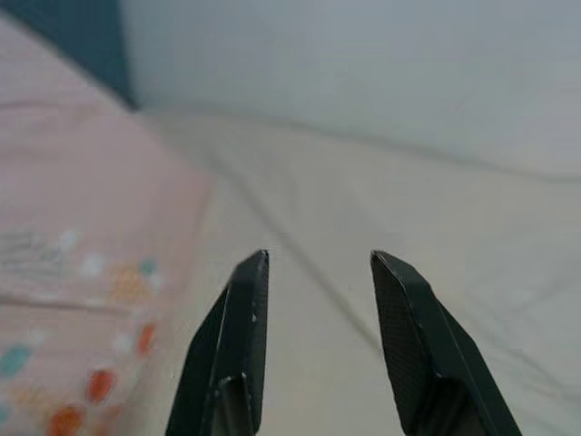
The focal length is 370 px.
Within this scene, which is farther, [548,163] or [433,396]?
[548,163]

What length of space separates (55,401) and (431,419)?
0.298m

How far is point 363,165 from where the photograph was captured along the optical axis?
0.832 metres

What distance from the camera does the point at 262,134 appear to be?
864mm

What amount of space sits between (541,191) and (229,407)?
97.9 centimetres

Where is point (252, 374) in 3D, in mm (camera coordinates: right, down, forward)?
(-8, 32, 73)

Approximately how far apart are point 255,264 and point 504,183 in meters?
0.908

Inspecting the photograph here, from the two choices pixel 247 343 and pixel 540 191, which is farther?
pixel 540 191

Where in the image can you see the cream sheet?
(381, 199)

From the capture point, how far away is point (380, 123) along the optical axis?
2.824ft

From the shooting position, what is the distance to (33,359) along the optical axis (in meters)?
0.267

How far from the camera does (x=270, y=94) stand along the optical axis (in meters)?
0.867

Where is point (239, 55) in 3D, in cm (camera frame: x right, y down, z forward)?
(-12.2, -36.0, 83.0)

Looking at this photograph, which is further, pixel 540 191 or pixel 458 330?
pixel 540 191

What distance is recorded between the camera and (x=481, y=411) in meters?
0.062

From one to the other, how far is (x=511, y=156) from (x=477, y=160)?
0.241ft

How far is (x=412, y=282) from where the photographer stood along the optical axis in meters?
0.086

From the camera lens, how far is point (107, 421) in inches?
11.44
